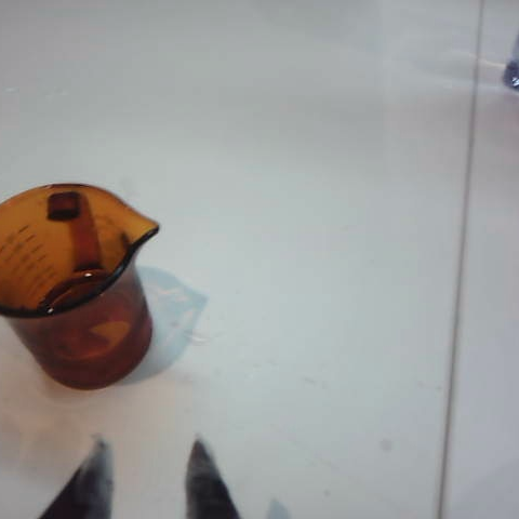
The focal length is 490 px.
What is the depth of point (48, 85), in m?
0.345
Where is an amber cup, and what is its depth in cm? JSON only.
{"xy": [47, 260], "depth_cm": 19.6}
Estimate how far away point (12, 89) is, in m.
0.347
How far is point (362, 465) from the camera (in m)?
0.169
